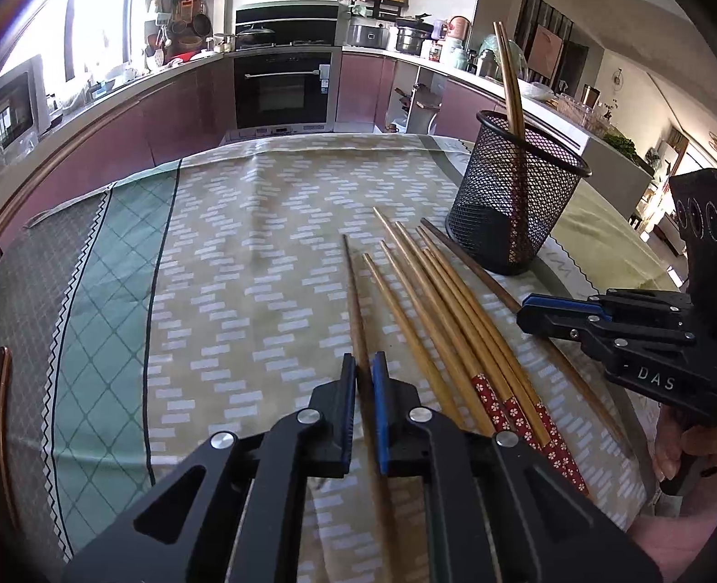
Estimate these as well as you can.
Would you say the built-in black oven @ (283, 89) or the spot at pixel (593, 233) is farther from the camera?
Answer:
Farther: the built-in black oven @ (283, 89)
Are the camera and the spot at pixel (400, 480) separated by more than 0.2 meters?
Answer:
No.
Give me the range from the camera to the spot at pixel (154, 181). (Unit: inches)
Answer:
8.0 inches from the camera.
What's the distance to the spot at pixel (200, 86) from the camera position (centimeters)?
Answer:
That's 110.1 centimeters.
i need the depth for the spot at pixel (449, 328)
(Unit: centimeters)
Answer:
15.1 centimeters from the camera.
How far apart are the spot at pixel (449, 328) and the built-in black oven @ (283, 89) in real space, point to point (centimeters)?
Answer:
Roughly 232.0 centimeters.
